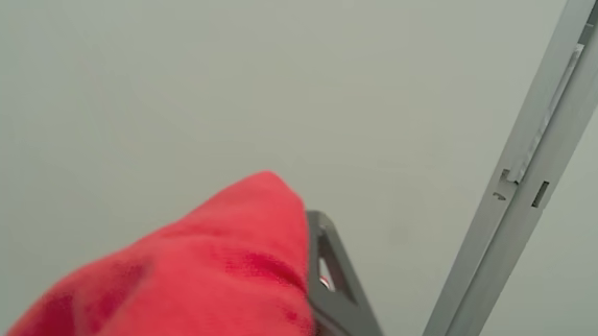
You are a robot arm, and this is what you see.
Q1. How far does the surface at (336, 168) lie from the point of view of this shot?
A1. Around 0.626 m.

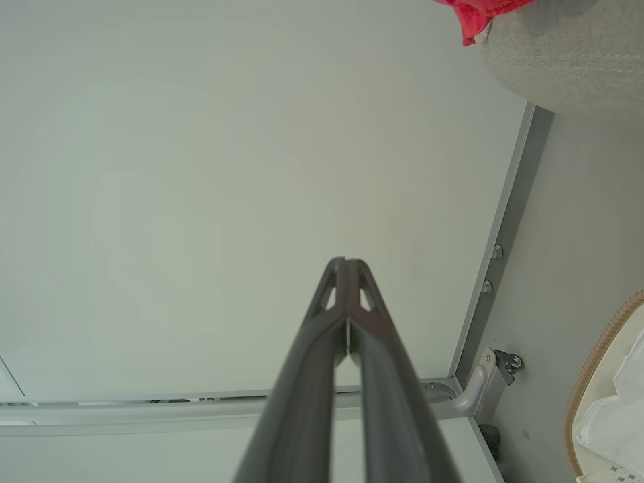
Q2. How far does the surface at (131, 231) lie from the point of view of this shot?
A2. Around 0.674 m.

